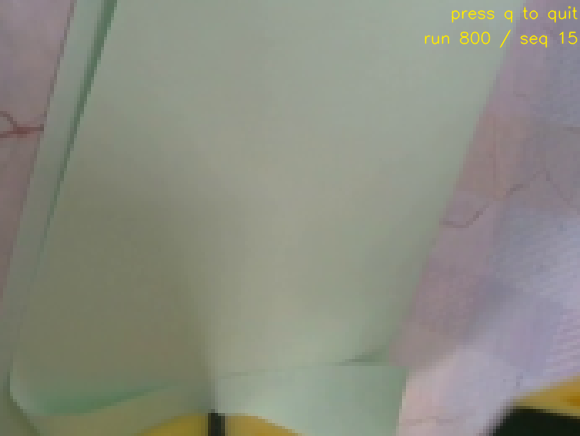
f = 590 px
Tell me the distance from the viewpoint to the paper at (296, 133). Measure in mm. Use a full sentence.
Seen from the camera, the paper at (296, 133) lies at a depth of 89 mm.
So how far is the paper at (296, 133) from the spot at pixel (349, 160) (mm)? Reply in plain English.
Straight-line distance, the paper at (296, 133) to the spot at pixel (349, 160): 16 mm.
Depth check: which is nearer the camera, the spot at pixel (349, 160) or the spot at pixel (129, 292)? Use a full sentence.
Comparing the spot at pixel (349, 160) with the spot at pixel (129, 292), the nearer to the camera is the spot at pixel (129, 292).
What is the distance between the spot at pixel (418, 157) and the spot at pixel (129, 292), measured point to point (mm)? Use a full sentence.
The real-world distance between the spot at pixel (418, 157) and the spot at pixel (129, 292) is approximately 70 mm.
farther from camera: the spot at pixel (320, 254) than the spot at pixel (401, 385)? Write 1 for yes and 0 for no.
0
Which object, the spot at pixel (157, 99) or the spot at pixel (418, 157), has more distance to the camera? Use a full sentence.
Of the spot at pixel (157, 99) and the spot at pixel (418, 157), the camera is farther from the spot at pixel (418, 157).
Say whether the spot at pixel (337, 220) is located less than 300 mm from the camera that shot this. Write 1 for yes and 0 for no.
1
